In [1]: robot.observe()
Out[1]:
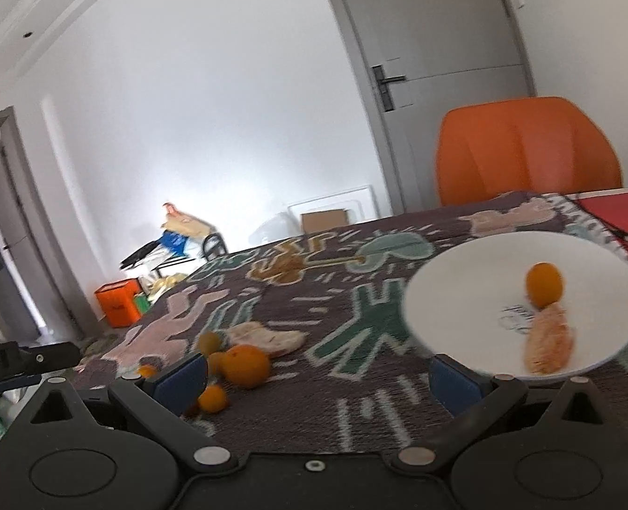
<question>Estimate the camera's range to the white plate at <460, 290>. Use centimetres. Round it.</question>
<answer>Its depth is about 30 cm.</answer>
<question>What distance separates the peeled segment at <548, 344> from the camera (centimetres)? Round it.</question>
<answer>Maybe 20 cm.</answer>
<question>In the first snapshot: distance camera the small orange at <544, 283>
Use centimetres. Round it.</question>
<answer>It's roughly 24 cm from the lens.</answer>
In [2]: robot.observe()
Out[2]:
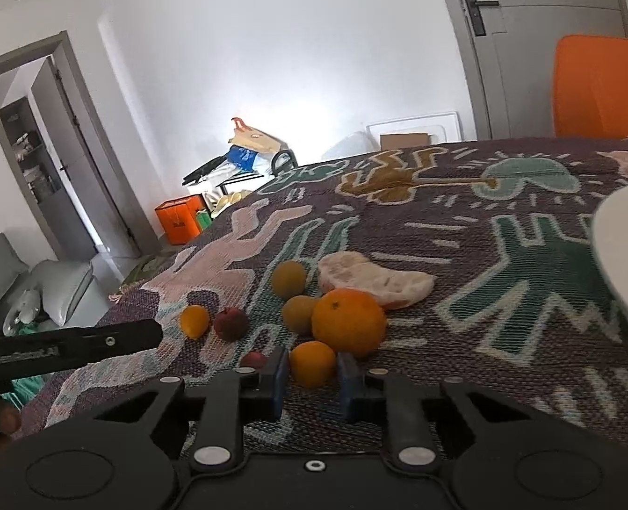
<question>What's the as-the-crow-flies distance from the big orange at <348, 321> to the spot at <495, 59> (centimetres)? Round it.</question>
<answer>I get 159 cm.</answer>
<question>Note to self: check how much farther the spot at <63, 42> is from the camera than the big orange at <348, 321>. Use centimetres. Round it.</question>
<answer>158 cm farther.</answer>
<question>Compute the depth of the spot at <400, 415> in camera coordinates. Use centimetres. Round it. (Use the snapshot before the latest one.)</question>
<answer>Approximately 21 cm.</answer>
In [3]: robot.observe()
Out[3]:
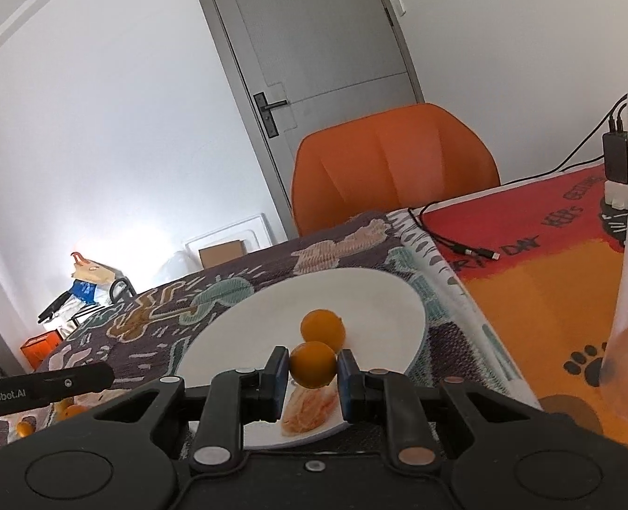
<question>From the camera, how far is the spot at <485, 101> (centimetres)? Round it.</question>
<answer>I'd estimate 103 cm.</answer>
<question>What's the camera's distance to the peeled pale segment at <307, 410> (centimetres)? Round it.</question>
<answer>Close to 21 cm.</answer>
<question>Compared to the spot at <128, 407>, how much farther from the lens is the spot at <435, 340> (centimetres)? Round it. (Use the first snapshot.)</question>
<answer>16 cm farther.</answer>
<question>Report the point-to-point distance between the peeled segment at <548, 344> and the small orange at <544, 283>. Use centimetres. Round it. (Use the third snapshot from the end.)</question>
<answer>The distance is about 7 cm.</answer>
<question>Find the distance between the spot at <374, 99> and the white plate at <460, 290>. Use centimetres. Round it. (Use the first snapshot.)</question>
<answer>The distance is about 151 cm.</answer>
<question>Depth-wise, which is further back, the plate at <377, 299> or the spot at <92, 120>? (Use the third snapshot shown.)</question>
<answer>The spot at <92, 120> lies farther out.</answer>
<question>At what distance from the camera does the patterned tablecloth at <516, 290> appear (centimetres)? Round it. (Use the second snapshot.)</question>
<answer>The camera is 19 cm from the patterned tablecloth at <516, 290>.</answer>
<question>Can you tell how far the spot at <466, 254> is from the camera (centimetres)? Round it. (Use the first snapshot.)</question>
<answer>It's about 32 cm away.</answer>
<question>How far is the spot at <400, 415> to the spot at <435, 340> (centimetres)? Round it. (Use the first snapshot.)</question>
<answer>Estimated: 6 cm.</answer>
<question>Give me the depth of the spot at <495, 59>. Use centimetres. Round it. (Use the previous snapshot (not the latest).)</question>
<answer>It's roughly 122 cm from the lens.</answer>
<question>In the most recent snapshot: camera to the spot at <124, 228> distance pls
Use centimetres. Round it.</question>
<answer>Approximately 180 cm.</answer>
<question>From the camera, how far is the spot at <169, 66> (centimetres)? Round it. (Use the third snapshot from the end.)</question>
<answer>Approximately 170 cm.</answer>
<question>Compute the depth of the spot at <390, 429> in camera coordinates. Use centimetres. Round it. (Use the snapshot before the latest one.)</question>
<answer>Around 7 cm.</answer>
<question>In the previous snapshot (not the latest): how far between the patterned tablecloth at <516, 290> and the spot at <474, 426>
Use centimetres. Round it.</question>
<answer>About 16 cm.</answer>
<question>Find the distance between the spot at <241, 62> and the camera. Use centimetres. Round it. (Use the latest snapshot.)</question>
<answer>The spot at <241, 62> sits about 151 cm away.</answer>
